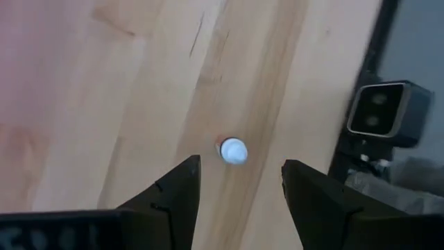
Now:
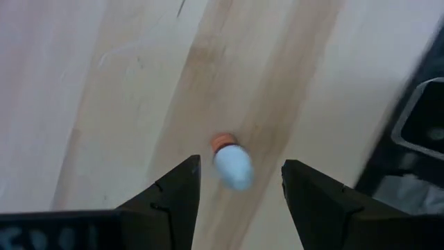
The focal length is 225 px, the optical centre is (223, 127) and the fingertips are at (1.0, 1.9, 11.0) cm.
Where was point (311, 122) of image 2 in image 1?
[288, 123]
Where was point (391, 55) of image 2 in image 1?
[336, 71]
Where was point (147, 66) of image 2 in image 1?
[170, 91]
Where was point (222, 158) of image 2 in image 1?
[226, 148]
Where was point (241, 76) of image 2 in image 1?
[234, 93]
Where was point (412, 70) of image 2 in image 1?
[354, 80]
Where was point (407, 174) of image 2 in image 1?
[364, 157]
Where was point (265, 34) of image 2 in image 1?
[248, 63]
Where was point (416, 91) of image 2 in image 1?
[357, 94]
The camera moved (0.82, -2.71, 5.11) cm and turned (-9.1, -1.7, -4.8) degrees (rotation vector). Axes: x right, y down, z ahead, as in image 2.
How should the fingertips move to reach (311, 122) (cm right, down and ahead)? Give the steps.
In image 1: (288, 123)
Lens distortion: small
With the camera's turn undone = (288, 123) rotated by (9.1, 1.7, 4.8) degrees = (298, 93)
Shift in y = 93 - 122 = -29 px
Pixels from centre = 93 - 127 = -34 px
Depth = (focal length * move down - pixels from centre * move ahead) / shift = (225 * (-2.71) - (-34) * 5.11) / (-29) = (-609.75 - (-173.74)) / (-29) = -436.01 / (-29) = 15.0 cm
Right of the camera = (x - centre x) * depth / focal length = (311 - 223) * 15.0 / 225 = 5.9 cm
Down from the camera = (y - centre y) * depth / focal length = (122 - 127) * 15.0 / 225 = -0.3 cm
From the fingertips = (right, down, depth) - fingertips = (5.9, -0.3, 15.0) - (1.0, 1.9, 11.0) = (4.9, -2.2, 4.0) cm
Between the fingers? no
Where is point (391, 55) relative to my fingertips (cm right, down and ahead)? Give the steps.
In image 1: (336, 71)
Lens distortion: small
With the camera's turn undone = (336, 71) rotated by (9.1, 1.7, 4.8) degrees = (357, 41)
Shift in x = 357 - 391 = -34 px
Pixels from centre = 357 - 223 = 134 px
Depth = (focal length * move right - pixels from centre * move ahead) / shift = (225 * 0.82 - 134 * 5.11) / (-34) = (184.5 - 684.74) / (-34) = -500.24 / (-34) = 14.7 cm
Right of the camera ≈ 11.1 cm
Down from the camera ≈ -4.8 cm
From the fingertips = (right, down, depth) - fingertips = (11.1, -4.8, 14.7) - (1.0, 1.9, 11.0) = (10.1, -6.7, 3.7) cm
Between the fingers? no
